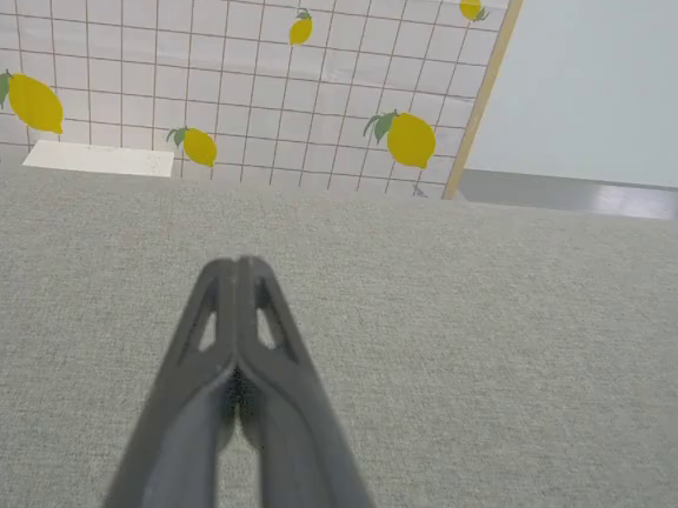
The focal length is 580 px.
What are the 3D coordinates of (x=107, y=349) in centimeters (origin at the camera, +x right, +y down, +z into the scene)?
(-9.9, 4.1, 23.5)

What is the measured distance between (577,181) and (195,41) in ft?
2.735

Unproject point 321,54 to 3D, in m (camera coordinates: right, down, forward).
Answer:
(-0.026, -0.288, 0.827)

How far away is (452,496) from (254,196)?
0.229 meters

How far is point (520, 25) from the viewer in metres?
1.039

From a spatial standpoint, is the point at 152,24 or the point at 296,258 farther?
the point at 152,24

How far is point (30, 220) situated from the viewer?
30.2 centimetres

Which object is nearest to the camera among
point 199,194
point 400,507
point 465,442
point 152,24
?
point 400,507

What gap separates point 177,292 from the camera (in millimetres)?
277

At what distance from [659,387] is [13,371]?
0.951 ft

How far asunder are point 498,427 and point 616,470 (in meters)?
0.045

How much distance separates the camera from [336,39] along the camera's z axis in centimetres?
81.7

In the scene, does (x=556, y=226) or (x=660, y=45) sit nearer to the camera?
(x=556, y=226)

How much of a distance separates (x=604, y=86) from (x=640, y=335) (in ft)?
3.075

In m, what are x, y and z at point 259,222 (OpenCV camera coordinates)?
(-0.049, -0.020, 0.352)

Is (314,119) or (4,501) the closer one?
(4,501)

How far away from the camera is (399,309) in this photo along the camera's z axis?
1.001ft

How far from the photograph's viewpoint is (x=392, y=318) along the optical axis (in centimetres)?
29.7

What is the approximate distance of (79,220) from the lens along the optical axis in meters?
0.312

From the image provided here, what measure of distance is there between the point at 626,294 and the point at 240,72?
2.017ft

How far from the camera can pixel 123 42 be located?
29.81 inches

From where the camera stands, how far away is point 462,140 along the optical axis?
95.0 cm

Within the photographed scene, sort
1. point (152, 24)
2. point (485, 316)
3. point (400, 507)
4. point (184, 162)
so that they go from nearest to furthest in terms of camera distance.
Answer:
point (400, 507) → point (485, 316) → point (152, 24) → point (184, 162)
